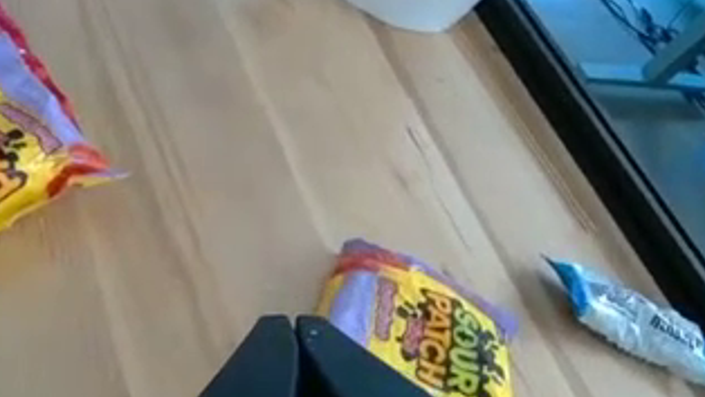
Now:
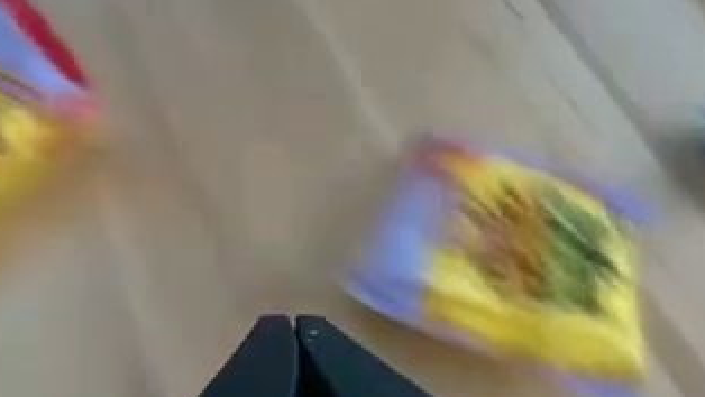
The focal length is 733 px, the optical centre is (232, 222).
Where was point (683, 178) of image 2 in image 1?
[532, 309]
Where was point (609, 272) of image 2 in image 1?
[496, 372]
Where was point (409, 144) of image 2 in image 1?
[350, 245]
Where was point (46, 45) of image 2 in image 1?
[48, 91]
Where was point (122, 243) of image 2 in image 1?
[105, 286]
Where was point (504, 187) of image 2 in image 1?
[422, 291]
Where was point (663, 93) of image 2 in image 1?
[519, 237]
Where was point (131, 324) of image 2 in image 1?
[111, 361]
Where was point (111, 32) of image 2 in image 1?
[98, 91]
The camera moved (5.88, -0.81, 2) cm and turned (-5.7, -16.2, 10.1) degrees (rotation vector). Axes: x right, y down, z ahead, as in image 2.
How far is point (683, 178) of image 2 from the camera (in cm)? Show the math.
Match in image 1: (532, 309)
Lens distortion: small
With the camera's turn undone = (532, 309) rotated by (5.7, 16.2, -10.1) degrees = (818, 161)
Disparity in x = 818 − 683 = 135 px
Pixels from centre = 818 − 232 = 586 px
Depth = (focal length × move right − pixels from centre × move ahead) / disparity = (733 × 5.88 − 586 × 2) / 135 = (4310.04 − 1172) / 135 = 3138.04 / 135 = 23.2 cm
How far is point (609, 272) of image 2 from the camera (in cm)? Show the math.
Match in image 1: (496, 372)
Lens distortion: small
With the camera's turn undone = (496, 372) rotated by (5.7, 16.2, -10.1) degrees = (779, 240)
Disparity in x = 779 − 609 = 170 px
Pixels from centre = 779 − 232 = 547 px
Depth = (focal length × move right − pixels from centre × move ahead) / disparity = (733 × 5.88 − 547 × 2) / 170 = (4310.04 − 1094) / 170 = 3216.04 / 170 = 18.9 cm
